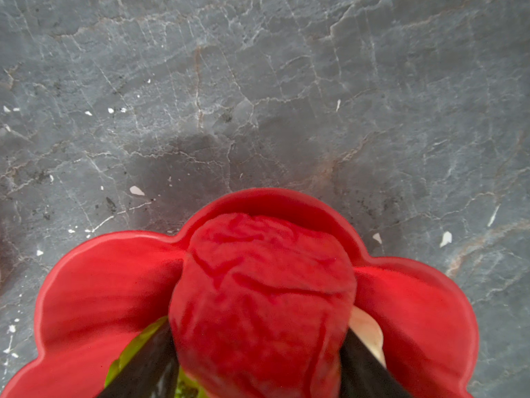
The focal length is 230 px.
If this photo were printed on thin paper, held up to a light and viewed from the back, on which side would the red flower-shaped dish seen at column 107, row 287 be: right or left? right
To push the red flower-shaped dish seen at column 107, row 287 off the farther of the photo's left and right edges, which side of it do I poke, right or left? left
